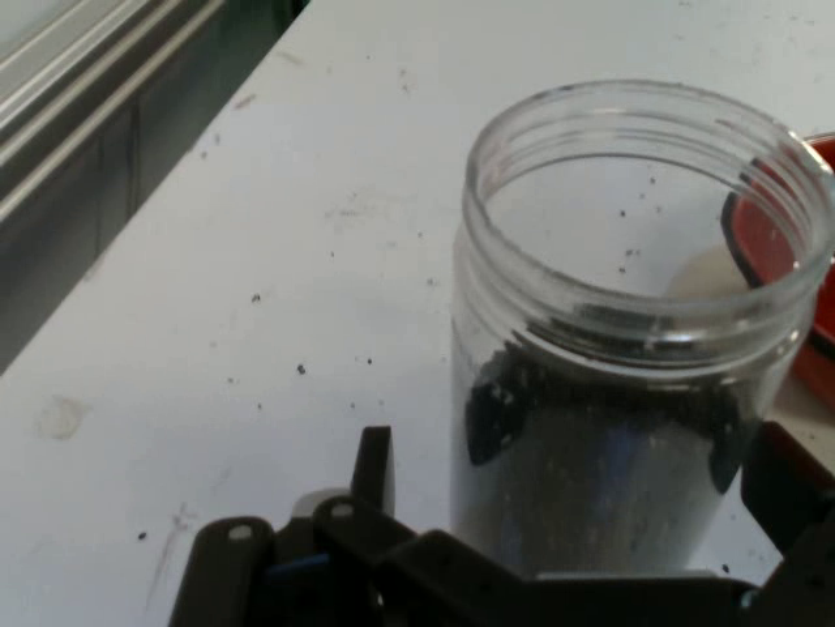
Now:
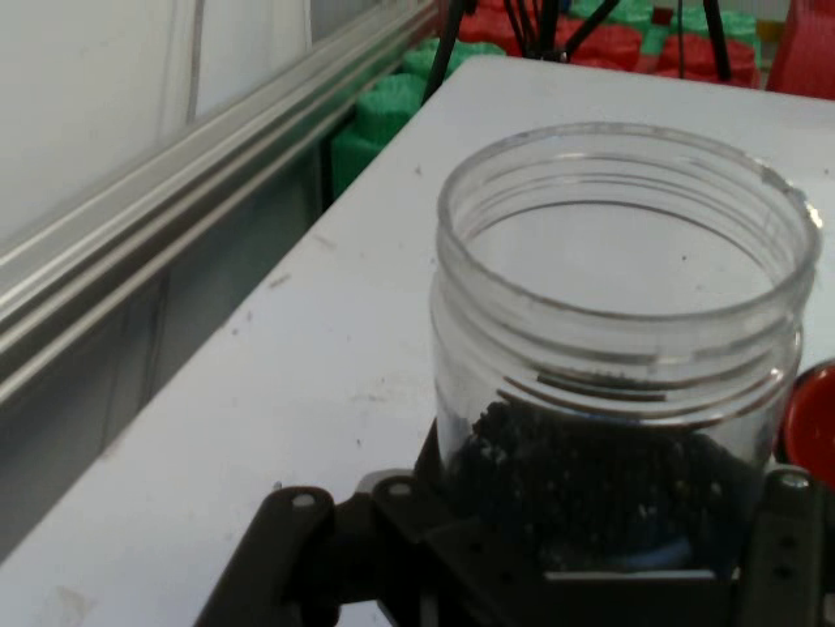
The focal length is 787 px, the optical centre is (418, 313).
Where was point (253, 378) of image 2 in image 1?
[226, 199]
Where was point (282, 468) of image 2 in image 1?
[259, 282]
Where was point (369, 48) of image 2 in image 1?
out of view
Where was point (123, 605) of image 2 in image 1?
[117, 408]
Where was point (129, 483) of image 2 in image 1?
[113, 302]
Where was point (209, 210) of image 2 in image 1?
[171, 33]
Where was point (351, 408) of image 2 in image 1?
[324, 224]
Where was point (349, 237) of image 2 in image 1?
[315, 51]
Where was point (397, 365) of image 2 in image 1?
[368, 180]
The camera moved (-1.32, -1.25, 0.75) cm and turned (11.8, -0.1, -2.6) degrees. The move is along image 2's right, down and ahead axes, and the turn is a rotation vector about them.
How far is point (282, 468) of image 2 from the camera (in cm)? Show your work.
Same point in image 1: (259, 282)
Lens distortion: small
Without the rotation = (259, 282) rotated by (-11.8, 0.1, 2.6) degrees = (256, 438)
Parallax in y = 438 - 468 = -30 px
Pixels from centre = 438 - 313 = 125 px
Depth = (focal length * move down - pixels from centre * move ahead) / parallax = (787 * (-1.25) - 125 * 0.75) / (-30) = (-983.75 - 93.75) / (-30) = -1077.5 / (-30) = 35.9 cm
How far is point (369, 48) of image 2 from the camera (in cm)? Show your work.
Same point in image 1: out of view, so can't triangulate
Depth: about 95.2 cm
